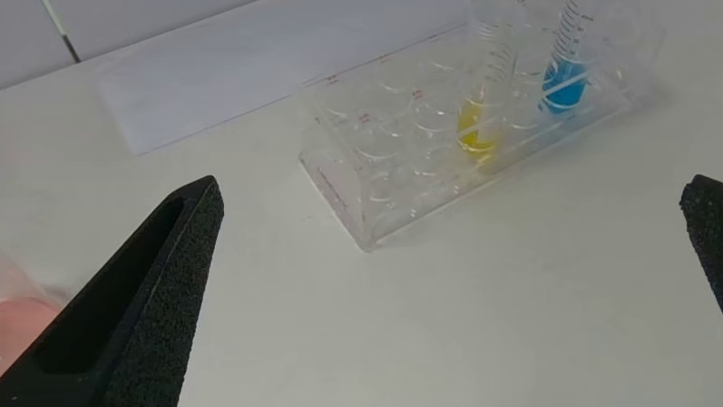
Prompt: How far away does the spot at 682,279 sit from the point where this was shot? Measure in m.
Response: Somewhere near 0.354 m.

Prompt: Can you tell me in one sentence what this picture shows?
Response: A clear plastic rack holding tubes of yellow and blue liquid stands on a white table near a flat white sheet, with black gripper fingers in the foreground and part of a pinkish object at the left edge.

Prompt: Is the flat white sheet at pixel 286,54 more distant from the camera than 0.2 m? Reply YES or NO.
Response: YES

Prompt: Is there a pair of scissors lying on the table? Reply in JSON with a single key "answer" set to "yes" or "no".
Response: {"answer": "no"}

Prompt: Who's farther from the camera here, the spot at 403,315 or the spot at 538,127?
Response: The more distant is the spot at 538,127.

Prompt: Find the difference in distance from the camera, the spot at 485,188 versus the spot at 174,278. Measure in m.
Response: Looks like 0.299 m.

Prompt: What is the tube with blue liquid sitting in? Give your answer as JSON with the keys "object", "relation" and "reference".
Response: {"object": "tube with blue liquid", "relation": "in", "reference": "clear plastic rack"}

